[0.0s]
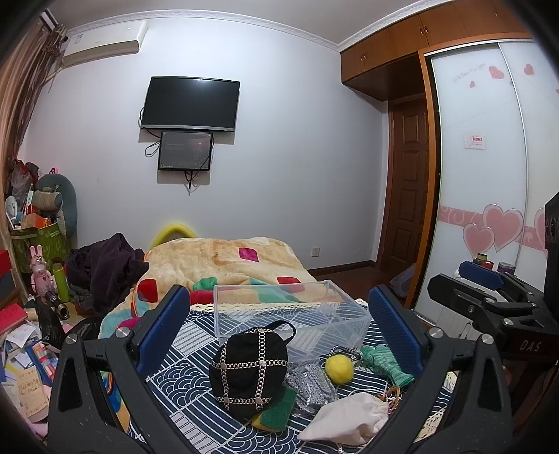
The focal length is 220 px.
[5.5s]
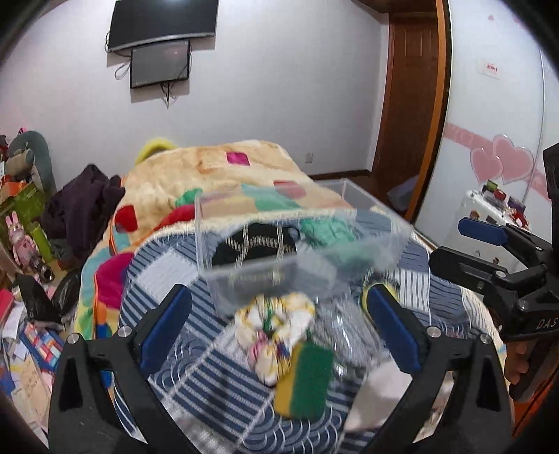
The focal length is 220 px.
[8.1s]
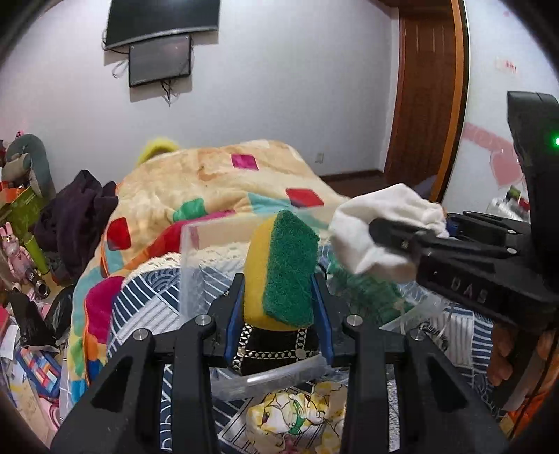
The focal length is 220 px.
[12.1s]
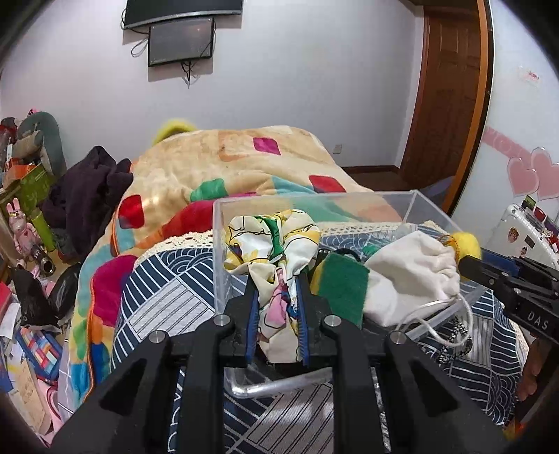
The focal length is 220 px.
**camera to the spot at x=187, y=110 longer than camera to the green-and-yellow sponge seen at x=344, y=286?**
yes

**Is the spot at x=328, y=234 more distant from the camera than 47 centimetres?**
no

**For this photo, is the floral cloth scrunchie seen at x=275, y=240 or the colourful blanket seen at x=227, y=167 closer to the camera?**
the floral cloth scrunchie

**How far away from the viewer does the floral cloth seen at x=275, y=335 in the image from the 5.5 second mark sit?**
16.1 centimetres

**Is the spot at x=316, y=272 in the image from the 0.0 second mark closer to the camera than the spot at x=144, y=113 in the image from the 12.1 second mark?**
no

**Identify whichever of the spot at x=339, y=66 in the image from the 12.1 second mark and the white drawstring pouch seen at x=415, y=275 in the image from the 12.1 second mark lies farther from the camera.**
the spot at x=339, y=66 in the image from the 12.1 second mark

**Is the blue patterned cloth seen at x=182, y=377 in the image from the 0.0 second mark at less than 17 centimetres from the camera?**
no

